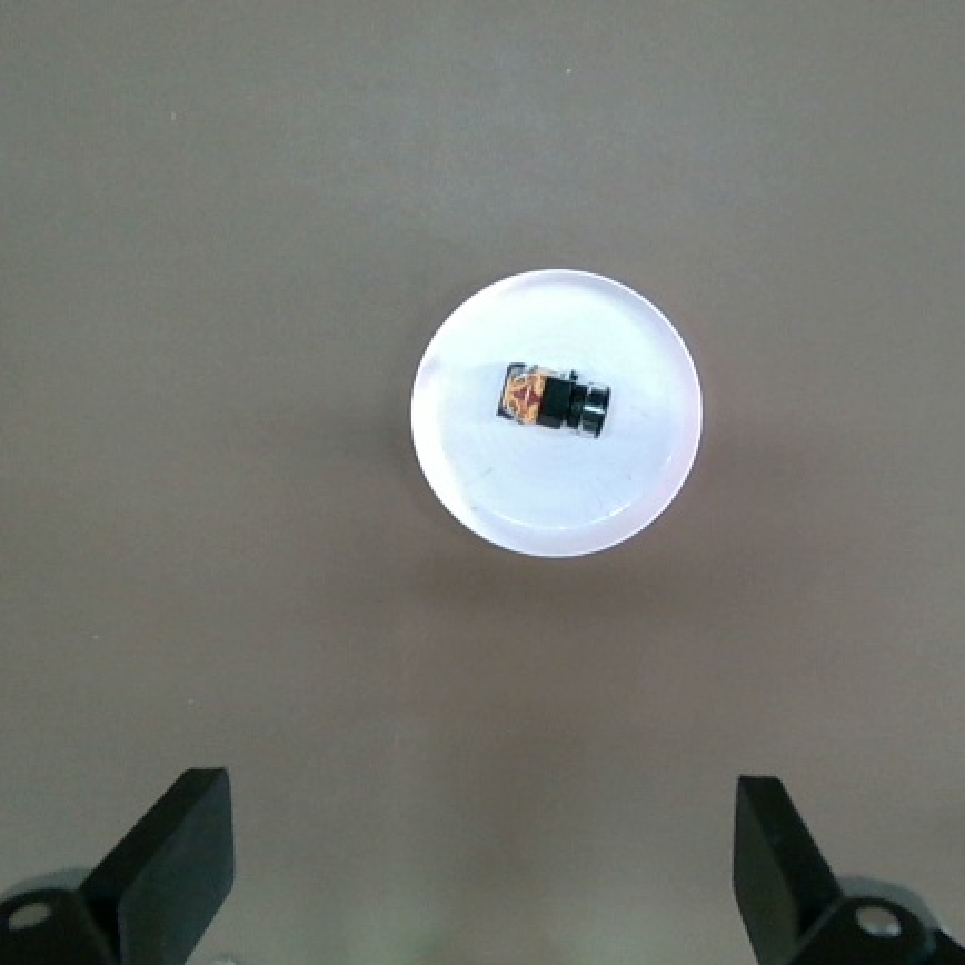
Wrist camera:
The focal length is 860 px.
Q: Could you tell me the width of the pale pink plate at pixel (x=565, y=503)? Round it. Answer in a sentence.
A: To fit around the pale pink plate at pixel (x=565, y=503), the fingers should spread 19 centimeters.
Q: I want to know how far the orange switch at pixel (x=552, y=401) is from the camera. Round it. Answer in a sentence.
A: Seen from the camera, the orange switch at pixel (x=552, y=401) lies at a depth of 53 centimeters.
